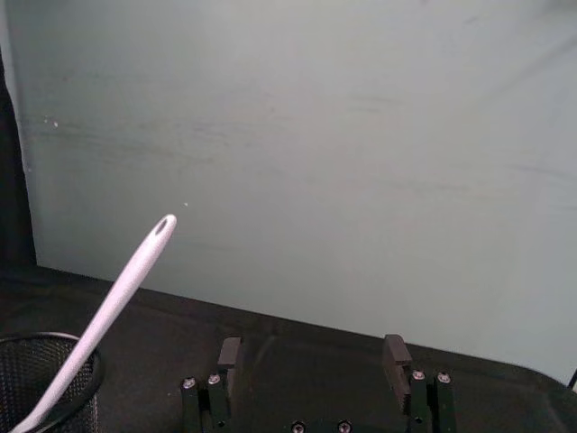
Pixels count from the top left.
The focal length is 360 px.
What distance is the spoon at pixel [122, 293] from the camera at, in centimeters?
The camera is 20.1 cm from the spoon at pixel [122, 293].
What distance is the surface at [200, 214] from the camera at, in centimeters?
The camera is 76.8 cm from the surface at [200, 214].
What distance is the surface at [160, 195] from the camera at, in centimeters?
The camera is 77.7 cm from the surface at [160, 195].
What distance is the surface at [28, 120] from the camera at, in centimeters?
The camera is 80.4 cm from the surface at [28, 120].
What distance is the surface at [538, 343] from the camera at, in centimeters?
The camera is 68.5 cm from the surface at [538, 343].
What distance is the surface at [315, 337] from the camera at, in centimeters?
The camera is 40.6 cm from the surface at [315, 337].
